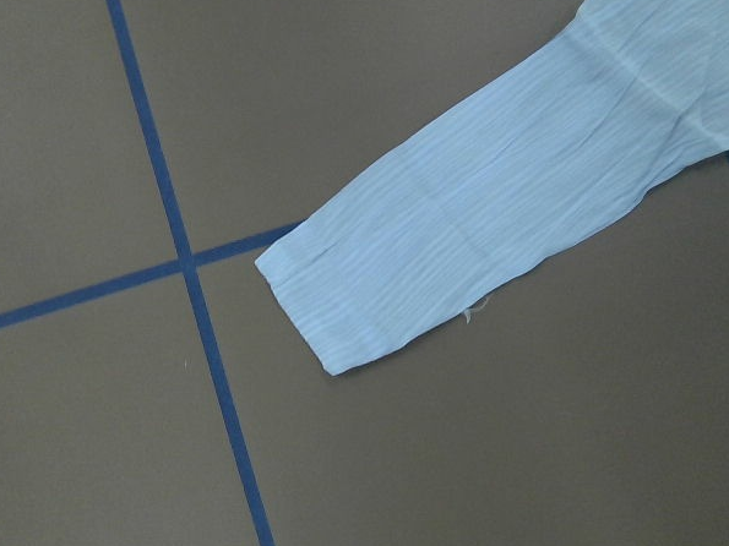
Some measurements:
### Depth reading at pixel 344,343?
0.405 m

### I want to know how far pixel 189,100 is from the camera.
0.414 m

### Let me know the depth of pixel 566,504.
0.404 m

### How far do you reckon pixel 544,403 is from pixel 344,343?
0.148 m

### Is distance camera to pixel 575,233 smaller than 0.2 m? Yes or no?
no

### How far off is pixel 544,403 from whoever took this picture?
0.407 m

